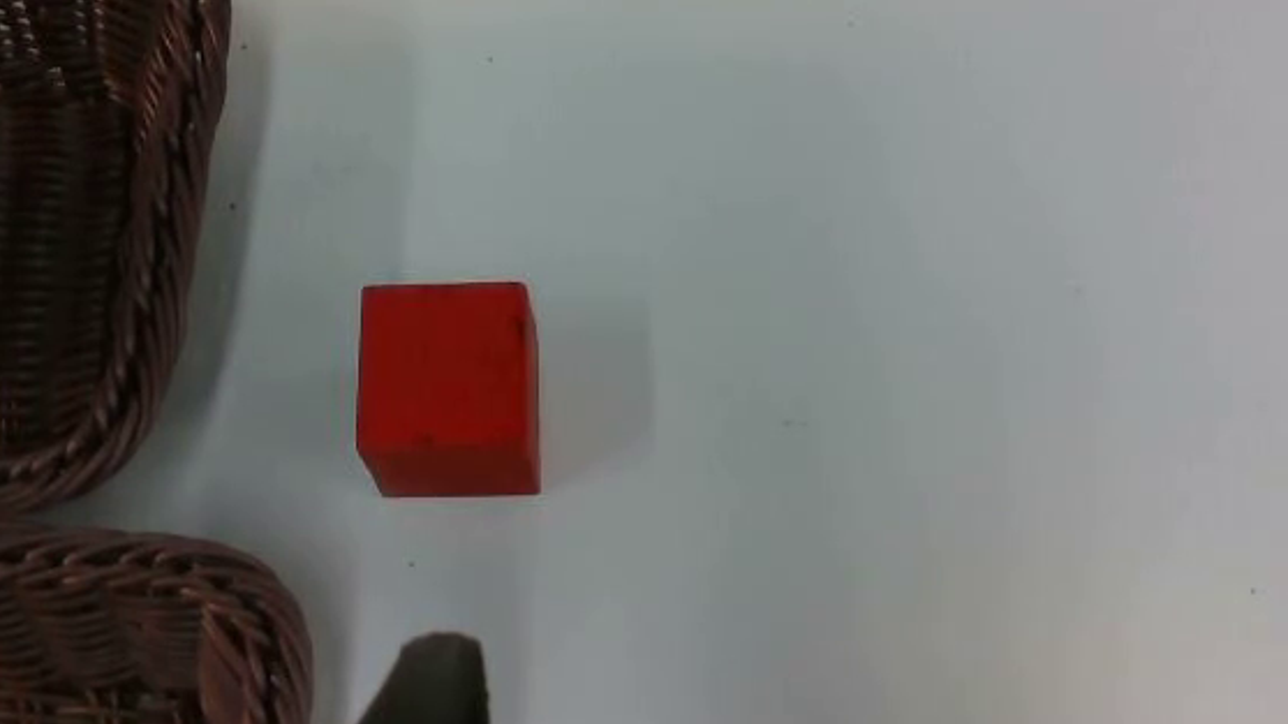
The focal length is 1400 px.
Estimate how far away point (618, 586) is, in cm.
41.5
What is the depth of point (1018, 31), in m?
0.486
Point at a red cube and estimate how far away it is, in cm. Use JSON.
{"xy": [449, 389], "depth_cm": 39.0}
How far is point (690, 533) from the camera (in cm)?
42.1
